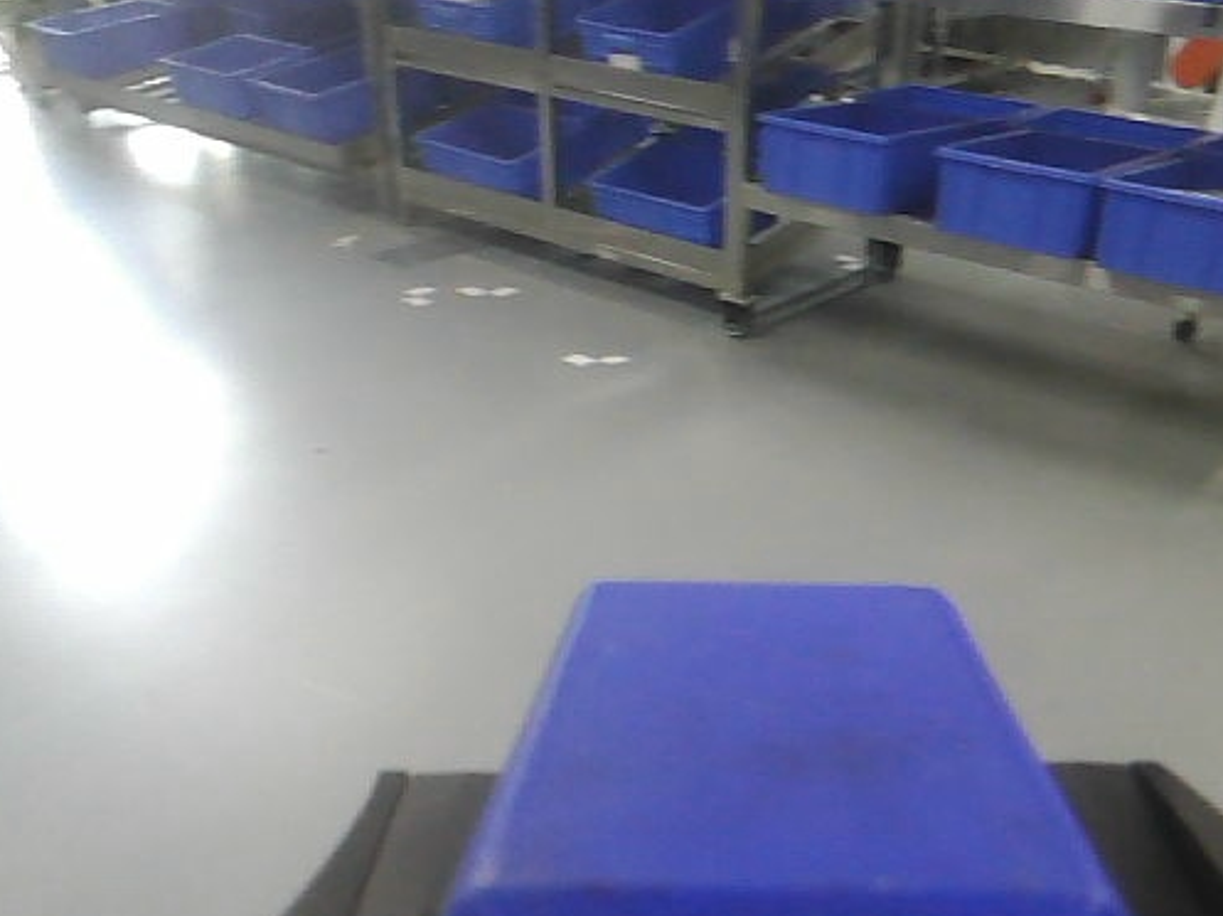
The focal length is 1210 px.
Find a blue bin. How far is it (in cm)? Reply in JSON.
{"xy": [783, 897], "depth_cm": 7.4}
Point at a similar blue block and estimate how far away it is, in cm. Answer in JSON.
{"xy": [1204, 220], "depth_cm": 221.2}
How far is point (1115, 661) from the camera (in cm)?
185.9
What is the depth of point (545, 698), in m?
0.101
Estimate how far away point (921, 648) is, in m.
0.107
